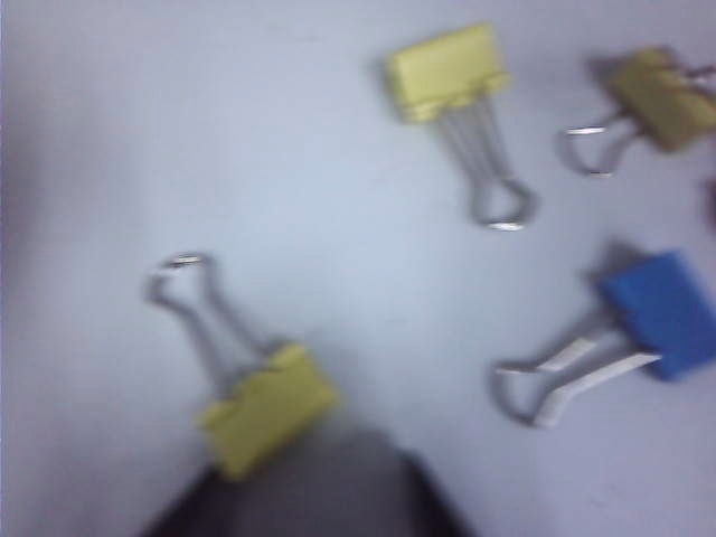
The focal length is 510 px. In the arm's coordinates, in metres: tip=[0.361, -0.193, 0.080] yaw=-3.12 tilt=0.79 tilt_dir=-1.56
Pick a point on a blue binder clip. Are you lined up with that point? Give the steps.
Blue binder clip: at (660, 304)
Spot straight below the gripper: (320, 469)
Offset right in the image ≈ 0.068 m
Offset up in the image ≈ 0.035 m
Image right, in the arm's axes = (cos(yaw), sin(yaw)) = (cos(-3.12), sin(-3.12)) = (-1.000, -0.022)
Image up, in the arm's axes = (-sin(yaw), cos(yaw)) = (0.022, -1.000)
Move = offset right × image right + offset up × image up = 0.068 × (-1.000, -0.022) + 0.035 × (0.022, -1.000) = (-0.067, -0.036) m
Goal = tip + move = (0.361, -0.193) + (-0.067, -0.036) = (0.294, -0.229) m
Distance to move = √((-0.067)² + (-0.036)²) = 0.076 m
Lined up (within 0.02 m)? 0.076 ≥ 0.02, so no
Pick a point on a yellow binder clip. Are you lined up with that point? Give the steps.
Yellow binder clip: at (443, 77)
Spot straight below the gripper: (320, 469)
Offset right in the image ≈ 0.024 m
Offset up in the image ≈ 0.084 m
Image right, in the arm's axes = (cos(yaw), sin(yaw)) = (cos(-3.12), sin(-3.12)) = (-1.000, -0.022)
Image up, in the arm's axes = (-sin(yaw), cos(yaw)) = (0.022, -1.000)
Move = offset right × image right + offset up × image up = 0.024 × (-1.000, -0.022) + 0.084 × (0.022, -1.000) = (-0.022, -0.085) m
Goal = tip + move = (0.361, -0.193) + (-0.022, -0.085) = (0.339, -0.278) m
Distance to move = √((-0.022)² + (-0.085)²) = 0.088 m
Lined up (within 0.02 m)? 0.088 ≥ 0.02, so no
